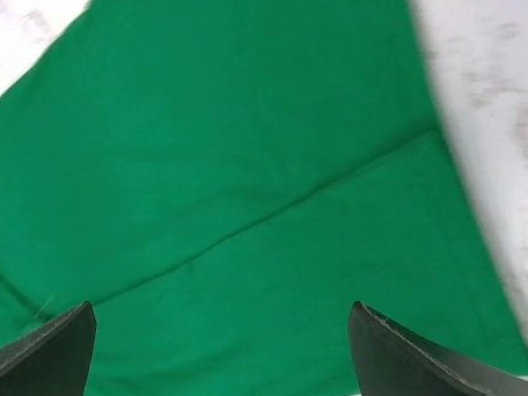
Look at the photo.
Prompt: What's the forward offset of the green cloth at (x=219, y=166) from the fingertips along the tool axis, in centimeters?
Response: 15.6

